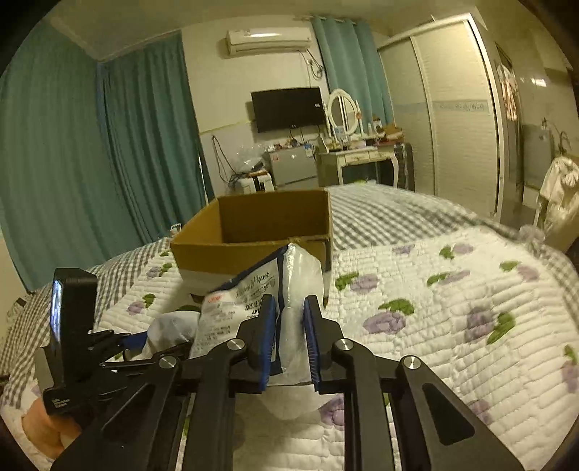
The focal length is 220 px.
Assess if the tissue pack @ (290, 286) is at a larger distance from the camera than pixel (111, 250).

no

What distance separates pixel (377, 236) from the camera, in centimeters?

about 43.1 cm

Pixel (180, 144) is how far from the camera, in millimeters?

about 1844 mm

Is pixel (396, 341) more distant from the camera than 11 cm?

yes

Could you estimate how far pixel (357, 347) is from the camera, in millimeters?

about 70 mm

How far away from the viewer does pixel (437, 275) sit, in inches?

about 10.8 in

